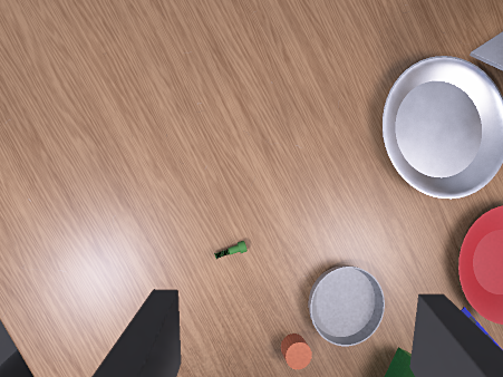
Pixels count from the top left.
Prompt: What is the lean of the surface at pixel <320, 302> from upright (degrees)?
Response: 90 deg

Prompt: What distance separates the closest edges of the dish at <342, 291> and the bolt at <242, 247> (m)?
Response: 0.08 m

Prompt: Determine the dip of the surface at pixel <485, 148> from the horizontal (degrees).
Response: 24 deg

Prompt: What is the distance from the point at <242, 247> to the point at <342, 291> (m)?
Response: 0.13 m

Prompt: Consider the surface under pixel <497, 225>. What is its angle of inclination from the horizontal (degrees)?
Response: 26 deg

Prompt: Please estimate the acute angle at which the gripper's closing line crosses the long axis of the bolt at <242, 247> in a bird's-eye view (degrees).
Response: 18 deg

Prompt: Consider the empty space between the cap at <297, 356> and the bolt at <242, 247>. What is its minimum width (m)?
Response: 0.11 m

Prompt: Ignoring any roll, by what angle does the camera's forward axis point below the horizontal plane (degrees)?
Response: 81 deg

